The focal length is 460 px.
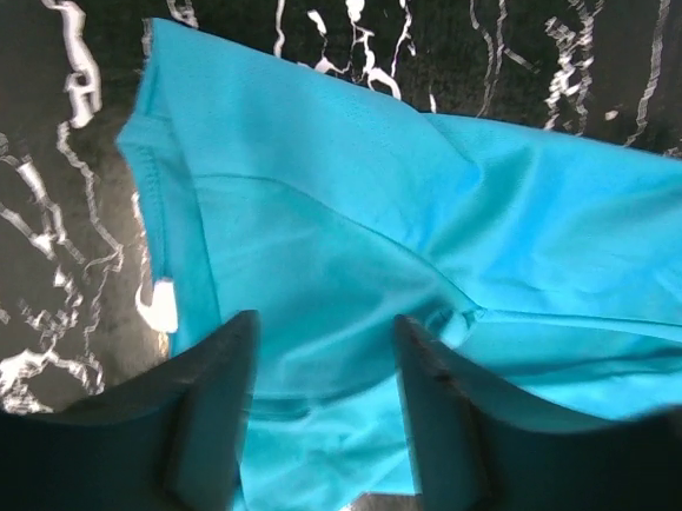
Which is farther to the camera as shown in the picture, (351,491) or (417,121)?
(351,491)

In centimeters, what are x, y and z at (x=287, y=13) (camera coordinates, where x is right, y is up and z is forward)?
(-2.5, 11.3, 21.4)

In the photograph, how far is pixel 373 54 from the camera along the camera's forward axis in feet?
0.74

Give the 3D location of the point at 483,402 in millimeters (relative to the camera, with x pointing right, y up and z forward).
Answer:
(24, -25, 78)

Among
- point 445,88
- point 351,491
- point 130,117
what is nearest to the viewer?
point 130,117

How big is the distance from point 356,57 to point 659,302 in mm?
230

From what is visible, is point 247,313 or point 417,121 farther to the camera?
point 417,121

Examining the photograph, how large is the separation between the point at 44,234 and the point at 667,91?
1.108 feet

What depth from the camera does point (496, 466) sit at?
5.7 cm

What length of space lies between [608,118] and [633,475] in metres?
0.27

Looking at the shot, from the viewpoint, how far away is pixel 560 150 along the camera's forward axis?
0.24 metres

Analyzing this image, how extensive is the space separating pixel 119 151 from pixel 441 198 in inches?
6.25

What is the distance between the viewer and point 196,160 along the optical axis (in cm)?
20.9

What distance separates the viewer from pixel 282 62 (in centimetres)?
19.5

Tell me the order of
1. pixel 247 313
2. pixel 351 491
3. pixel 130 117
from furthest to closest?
pixel 351 491 → pixel 130 117 → pixel 247 313

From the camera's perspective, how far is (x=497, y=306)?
0.842 ft

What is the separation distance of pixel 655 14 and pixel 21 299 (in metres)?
0.36

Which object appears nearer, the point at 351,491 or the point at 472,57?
the point at 472,57

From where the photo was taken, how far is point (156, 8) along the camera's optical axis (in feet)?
0.67

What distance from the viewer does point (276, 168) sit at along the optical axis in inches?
8.39

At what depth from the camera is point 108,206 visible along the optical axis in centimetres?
22.4

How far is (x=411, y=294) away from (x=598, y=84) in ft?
0.50

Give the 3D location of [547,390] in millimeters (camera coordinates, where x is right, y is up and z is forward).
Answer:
(124, -81, 276)
